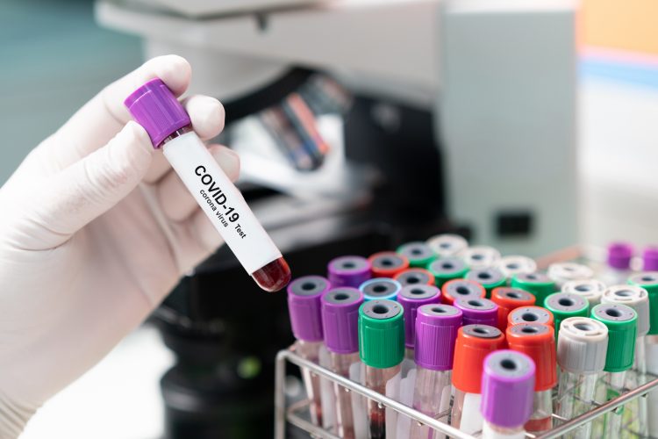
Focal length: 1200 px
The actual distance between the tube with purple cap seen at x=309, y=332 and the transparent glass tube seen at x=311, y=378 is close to 2 cm.
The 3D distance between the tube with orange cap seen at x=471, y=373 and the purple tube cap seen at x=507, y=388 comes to 2 cm.
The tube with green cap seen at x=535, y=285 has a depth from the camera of 45 cm.
